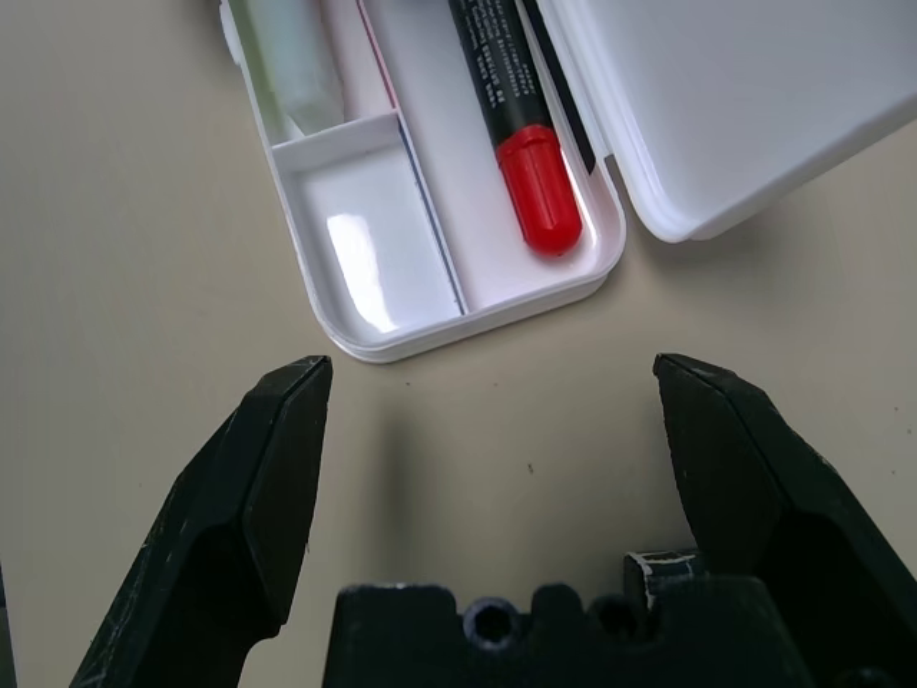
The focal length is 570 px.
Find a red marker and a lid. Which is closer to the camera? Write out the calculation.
Red marker: pixel (489, 25), depth ≈ 15.1 cm
Lid: pixel (721, 101), depth ≈ 11.4 cm
Depths: 11.4 < 15.1
Answer: lid
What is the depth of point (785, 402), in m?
0.148
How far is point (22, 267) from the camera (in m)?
0.164
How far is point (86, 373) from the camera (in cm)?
15.8
